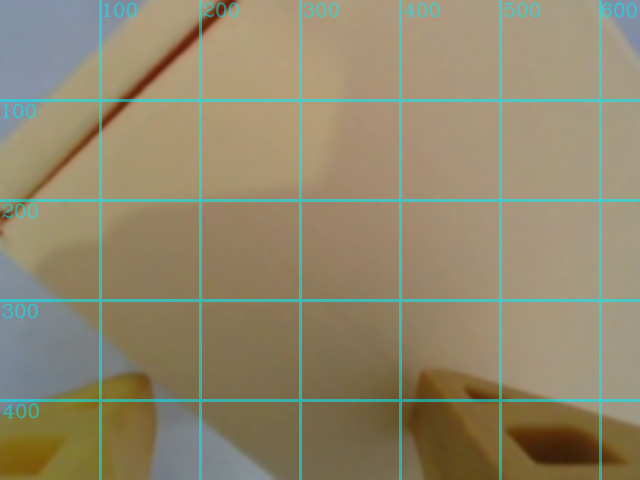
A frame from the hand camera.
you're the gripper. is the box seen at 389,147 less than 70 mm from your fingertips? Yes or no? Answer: Yes.
